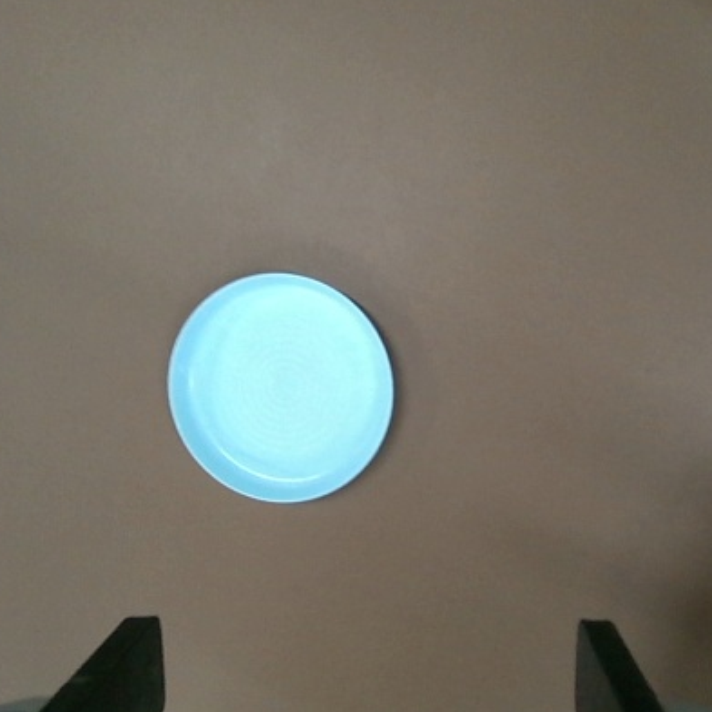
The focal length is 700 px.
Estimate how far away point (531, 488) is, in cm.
56.8
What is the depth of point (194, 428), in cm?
58.6
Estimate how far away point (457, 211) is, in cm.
55.1
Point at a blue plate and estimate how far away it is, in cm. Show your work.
Location: (283, 388)
Endpoints: (281, 274), (281, 502)
Apparent size = 502 - 274 = 228 px
Real size ≈ 18.5 cm
Distance from the camera = focal length * real size / apparent size = 700 * 18.5 / 228 = 56.8 cm
